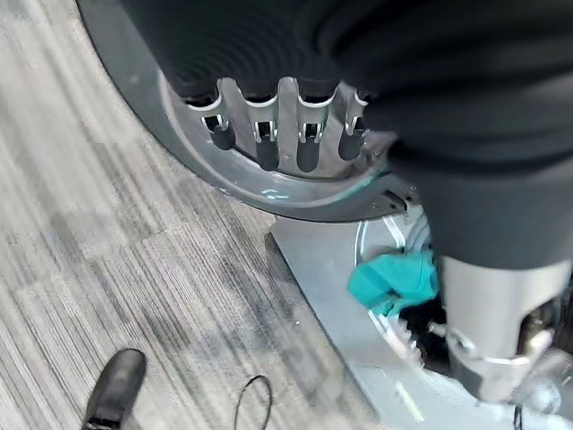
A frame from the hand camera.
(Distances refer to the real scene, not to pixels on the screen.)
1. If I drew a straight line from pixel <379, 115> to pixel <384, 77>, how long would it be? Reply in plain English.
The direct distance between pixel <379, 115> and pixel <384, 77> works out to 1.2 cm.
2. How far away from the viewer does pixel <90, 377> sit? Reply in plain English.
The estimated depth of pixel <90, 377> from the camera is 44.7 cm.
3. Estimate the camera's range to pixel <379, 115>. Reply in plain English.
In camera coordinates, pixel <379, 115> has a depth of 7.5 cm.
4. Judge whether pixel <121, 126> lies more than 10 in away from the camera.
yes
